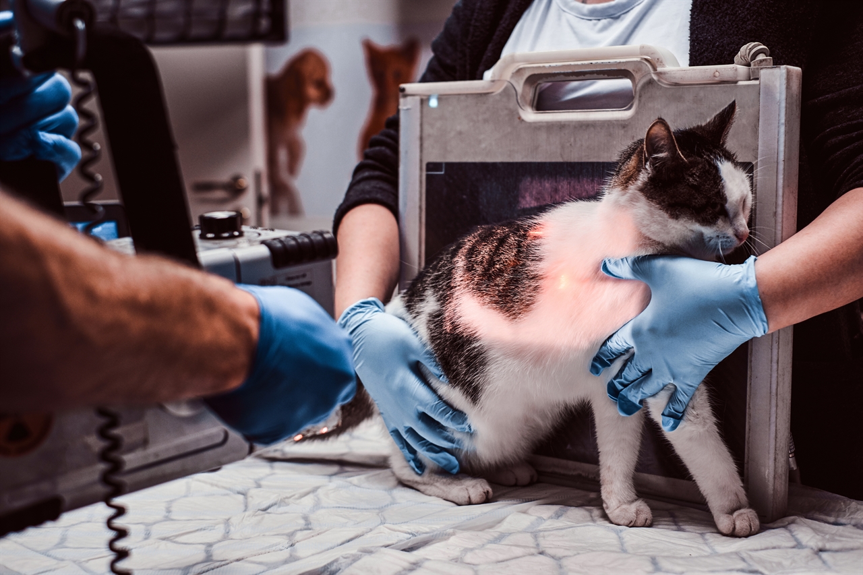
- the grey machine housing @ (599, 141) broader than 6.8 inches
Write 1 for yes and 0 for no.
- 1
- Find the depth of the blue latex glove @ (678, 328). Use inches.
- Somewhere near 28.7 inches.
